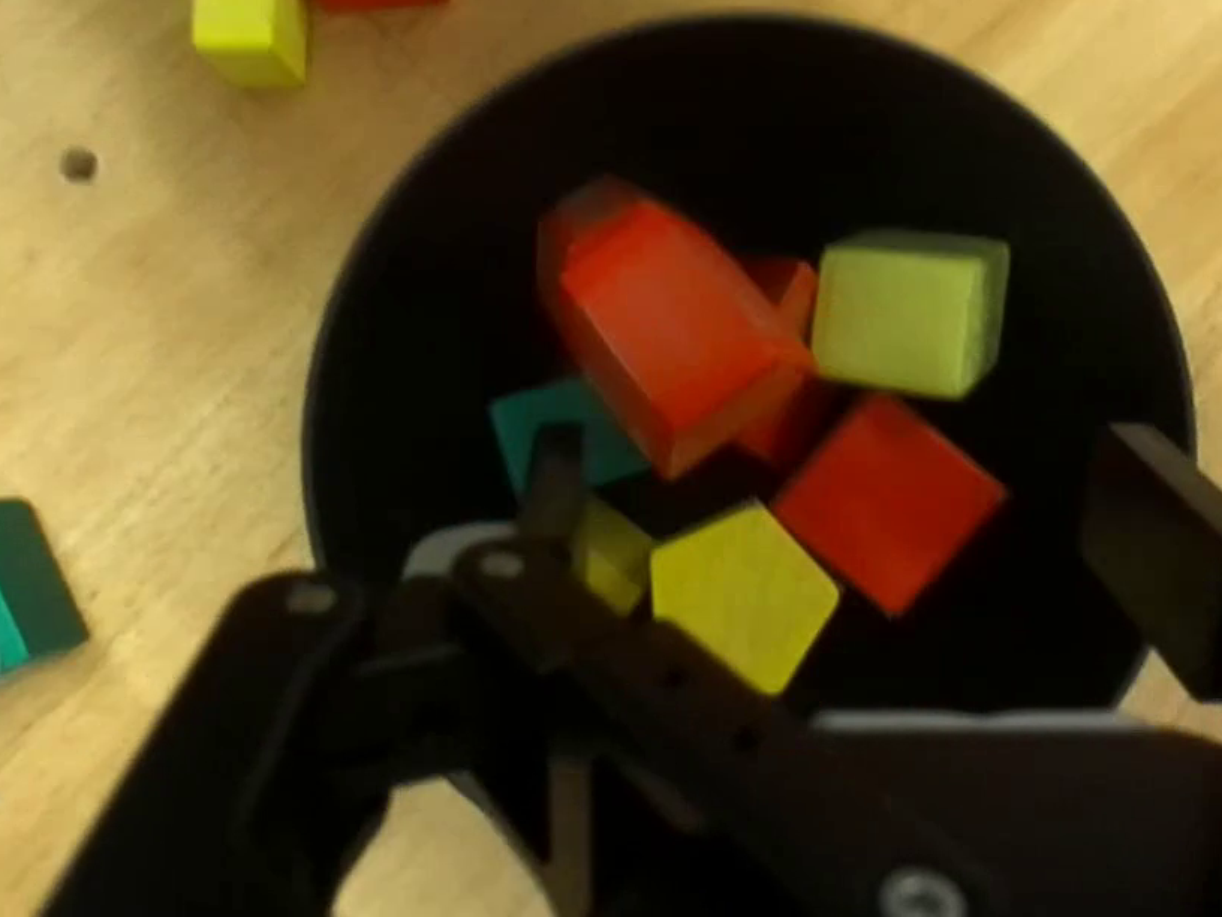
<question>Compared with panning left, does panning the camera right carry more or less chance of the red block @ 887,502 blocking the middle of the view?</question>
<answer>more</answer>
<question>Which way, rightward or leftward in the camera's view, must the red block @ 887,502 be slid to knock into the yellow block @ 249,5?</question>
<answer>leftward</answer>
